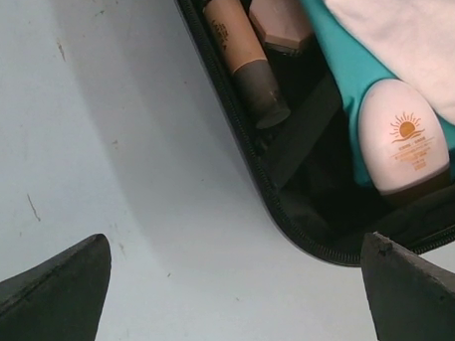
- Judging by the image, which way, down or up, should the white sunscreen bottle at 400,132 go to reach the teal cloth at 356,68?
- up
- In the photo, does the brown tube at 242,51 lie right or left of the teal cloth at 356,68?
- left
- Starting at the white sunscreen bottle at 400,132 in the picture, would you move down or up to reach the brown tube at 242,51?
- up
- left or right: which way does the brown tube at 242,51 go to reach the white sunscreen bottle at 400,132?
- right
